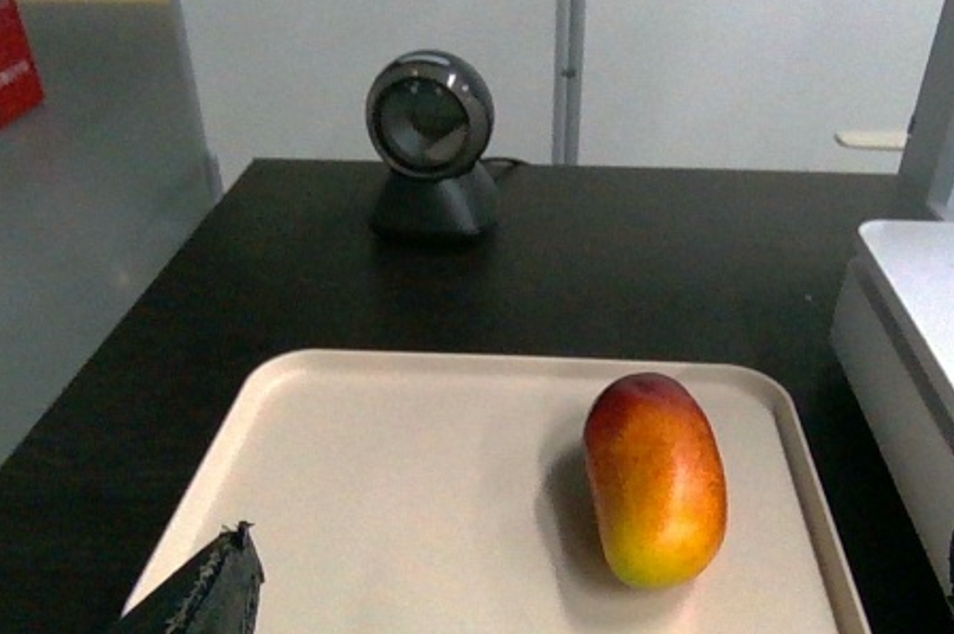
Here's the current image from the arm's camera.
Q1. How far ahead along the tool axis is the beige tray @ 409,488 from the TCP in mm?
A1. approximately 256 mm

Q2. Would a 100 mm advance of the TCP along its approach vector fall short of the mango @ 652,454?
A2. yep

Q3. Could you work out how far sideways the hand needs to shift to line up with the beige tray @ 409,488 in mm?
A3. 63 mm left

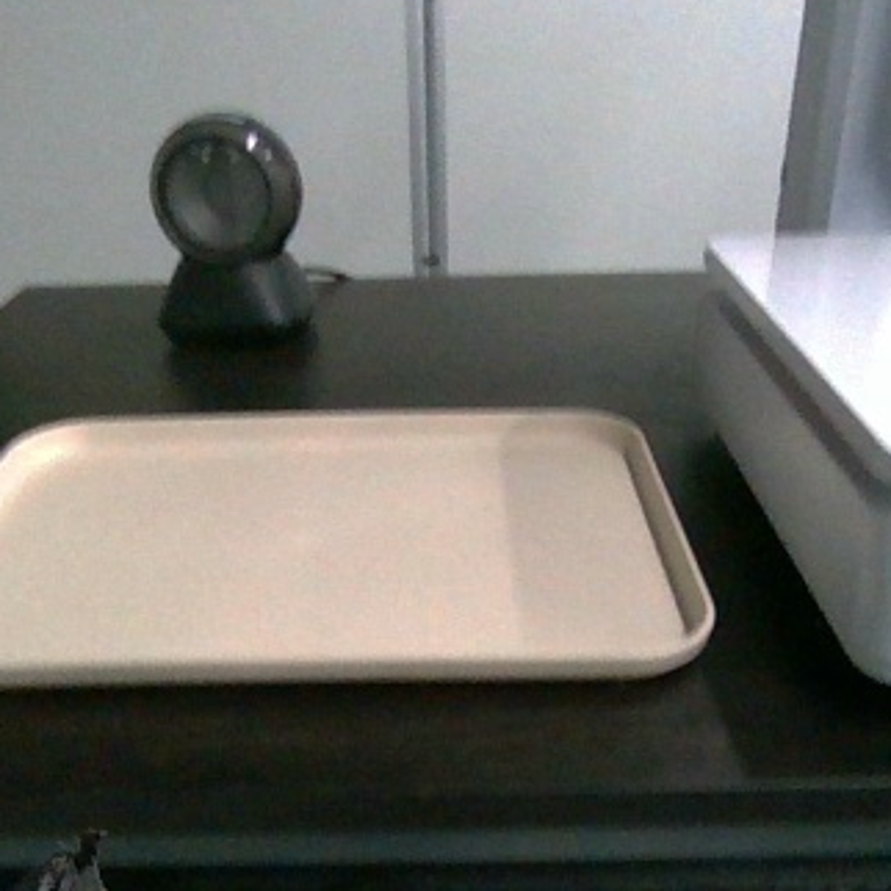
Q4. How far ahead along the tool axis is the beige tray @ 294,543 from the TCP in mm?
A4. approximately 342 mm

Q5. Could you work out how far sideways the hand needs to shift to line up with the beige tray @ 294,543 in mm?
A5. 70 mm left

